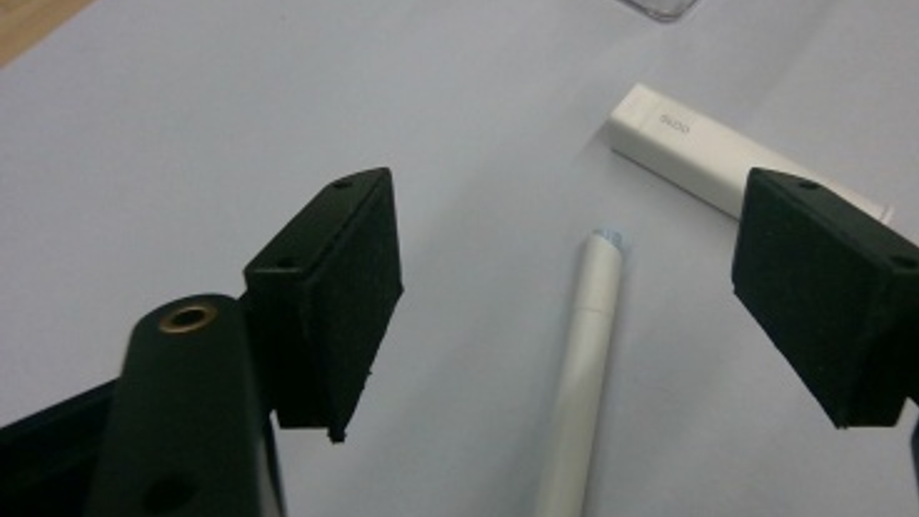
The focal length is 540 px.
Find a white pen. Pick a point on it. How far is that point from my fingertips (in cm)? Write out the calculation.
Where the fingertips would meet: pixel (577, 239), depth ~ 11.2 cm
White pen: pixel (588, 368), depth ~ 16.2 cm
Ahead = object depth - fingertip depth = 16.2 - 11.2 = 5.0 cm
Right of the fingertips ~ 0.8 cm
Down from the fingertips ~ 3.9 cm
Straight-line distance = sqrt(ahead**2 + right**2 + down**2) = sqrt(5.0**2 + 0.8**2 + 3.9**2) = 6.4 cm
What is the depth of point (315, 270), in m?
0.074
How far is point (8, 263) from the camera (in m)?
0.222
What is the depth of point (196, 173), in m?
0.227
